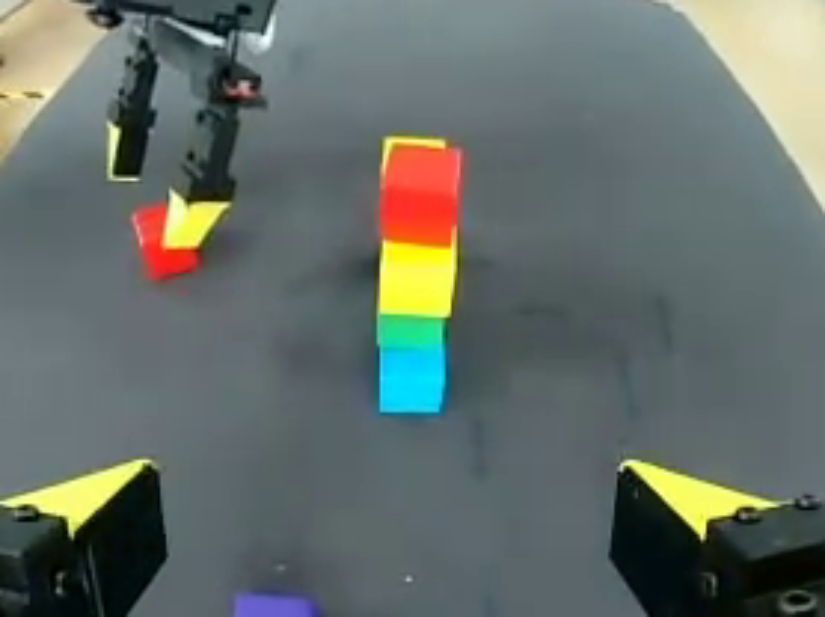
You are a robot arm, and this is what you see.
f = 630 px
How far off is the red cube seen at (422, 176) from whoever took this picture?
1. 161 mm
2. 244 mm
2
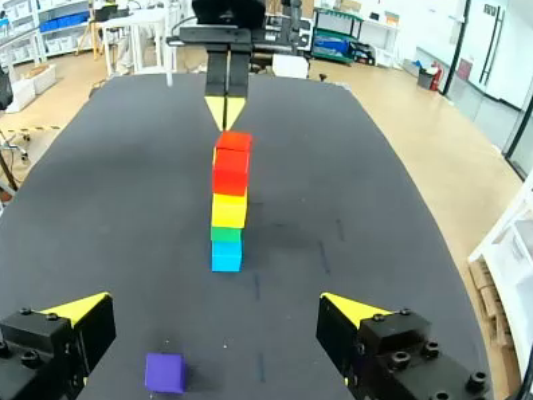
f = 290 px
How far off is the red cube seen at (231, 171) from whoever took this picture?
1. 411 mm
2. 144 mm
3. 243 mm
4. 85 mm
3
